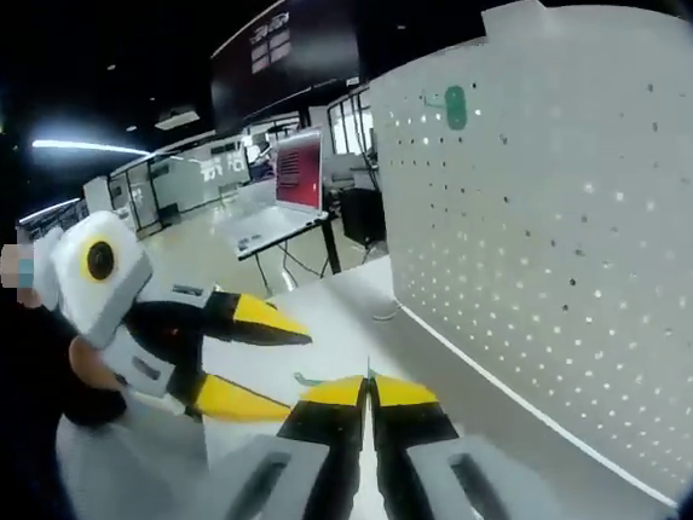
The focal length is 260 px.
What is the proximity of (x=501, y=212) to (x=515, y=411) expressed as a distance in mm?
233

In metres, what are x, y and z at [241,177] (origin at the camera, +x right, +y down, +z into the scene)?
(-2.423, -1.869, 5.270)

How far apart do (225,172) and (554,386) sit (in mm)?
6184

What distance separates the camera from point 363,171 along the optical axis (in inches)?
111.27

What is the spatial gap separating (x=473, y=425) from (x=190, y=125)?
662.5 centimetres

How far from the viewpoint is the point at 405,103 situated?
257 millimetres

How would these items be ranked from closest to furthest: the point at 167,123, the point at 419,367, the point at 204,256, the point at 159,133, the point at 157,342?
1. the point at 157,342
2. the point at 419,367
3. the point at 204,256
4. the point at 167,123
5. the point at 159,133

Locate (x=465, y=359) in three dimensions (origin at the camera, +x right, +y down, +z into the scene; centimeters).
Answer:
(16.4, 14.1, 31.1)

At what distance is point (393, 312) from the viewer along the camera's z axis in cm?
44.3

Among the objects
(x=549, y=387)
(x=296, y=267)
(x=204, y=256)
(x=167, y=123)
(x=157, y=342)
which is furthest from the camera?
(x=167, y=123)

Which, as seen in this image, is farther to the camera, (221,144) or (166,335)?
(221,144)

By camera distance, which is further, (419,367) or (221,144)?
(221,144)

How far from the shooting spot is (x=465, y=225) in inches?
9.72

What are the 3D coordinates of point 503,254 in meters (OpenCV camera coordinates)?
(0.148, -0.005, 0.209)

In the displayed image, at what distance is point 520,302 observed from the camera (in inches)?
7.95

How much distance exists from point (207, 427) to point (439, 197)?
0.431 metres

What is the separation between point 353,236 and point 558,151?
2754mm

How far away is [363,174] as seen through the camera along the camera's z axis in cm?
284.0

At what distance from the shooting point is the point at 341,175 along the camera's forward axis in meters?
3.728

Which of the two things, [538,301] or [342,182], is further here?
[342,182]

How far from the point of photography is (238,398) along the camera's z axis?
0.337 feet

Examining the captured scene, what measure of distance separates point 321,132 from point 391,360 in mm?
553

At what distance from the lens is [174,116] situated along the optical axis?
12.192ft
